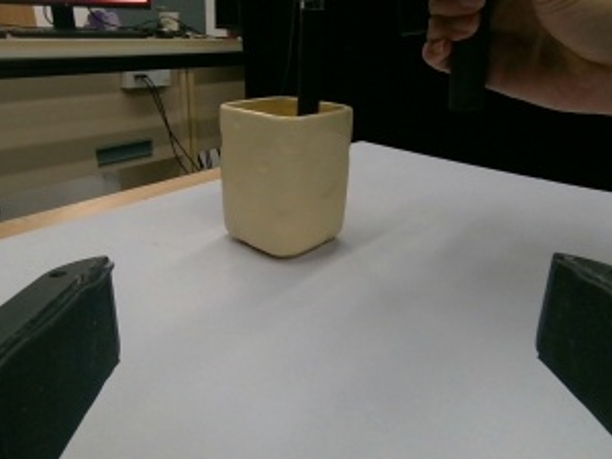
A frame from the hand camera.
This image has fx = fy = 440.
The real-world width of the cup is close to 9.9 cm.
The distance of the dark handle at pixel (309, 56) from the cup at pixel (286, 174) is about 8.8 cm.
